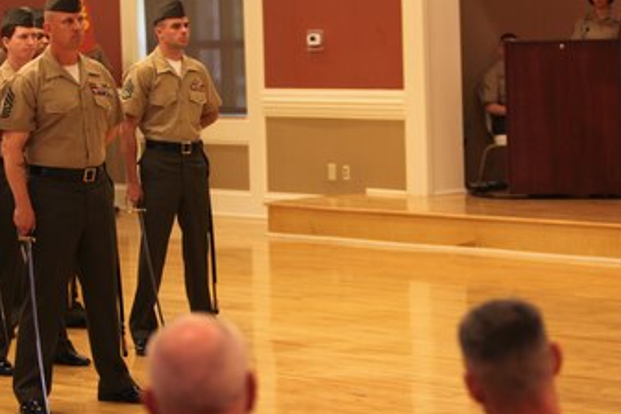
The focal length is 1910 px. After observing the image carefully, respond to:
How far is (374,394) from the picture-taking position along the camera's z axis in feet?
24.1

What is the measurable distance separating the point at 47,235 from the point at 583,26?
6.73 m

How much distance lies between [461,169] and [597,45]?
1487 mm

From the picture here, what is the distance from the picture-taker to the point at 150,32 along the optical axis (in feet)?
49.3

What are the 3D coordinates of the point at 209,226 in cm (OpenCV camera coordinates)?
(-46, 9, 875)

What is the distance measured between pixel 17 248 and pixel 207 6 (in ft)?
21.6

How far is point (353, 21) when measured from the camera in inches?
527

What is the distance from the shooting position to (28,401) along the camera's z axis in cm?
710

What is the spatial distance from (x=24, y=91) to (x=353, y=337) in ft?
7.73

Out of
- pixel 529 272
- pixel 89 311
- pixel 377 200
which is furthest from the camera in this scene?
pixel 377 200

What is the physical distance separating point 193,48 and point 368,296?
550cm

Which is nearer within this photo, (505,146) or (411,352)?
(411,352)

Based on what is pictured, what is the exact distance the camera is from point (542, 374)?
3027 millimetres

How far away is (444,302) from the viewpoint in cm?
962

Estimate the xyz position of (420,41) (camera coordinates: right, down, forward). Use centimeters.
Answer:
(74, -112, 1298)

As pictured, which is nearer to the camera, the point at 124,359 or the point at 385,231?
the point at 124,359

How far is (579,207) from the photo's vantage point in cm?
1184

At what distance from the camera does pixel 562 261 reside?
11002mm

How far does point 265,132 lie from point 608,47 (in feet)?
9.54

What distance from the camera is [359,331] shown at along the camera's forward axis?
29.1 feet

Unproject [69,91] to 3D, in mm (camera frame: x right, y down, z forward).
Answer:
(-889, -426, 7060)

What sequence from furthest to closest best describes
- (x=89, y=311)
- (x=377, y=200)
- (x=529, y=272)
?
(x=377, y=200), (x=529, y=272), (x=89, y=311)

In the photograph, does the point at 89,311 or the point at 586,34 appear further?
the point at 586,34
